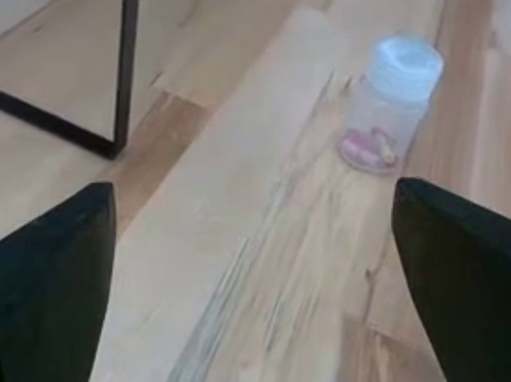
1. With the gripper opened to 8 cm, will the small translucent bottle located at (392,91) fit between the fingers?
Yes.
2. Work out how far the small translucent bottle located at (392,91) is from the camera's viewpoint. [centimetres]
27.0 cm.
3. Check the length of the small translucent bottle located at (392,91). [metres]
0.069 m.
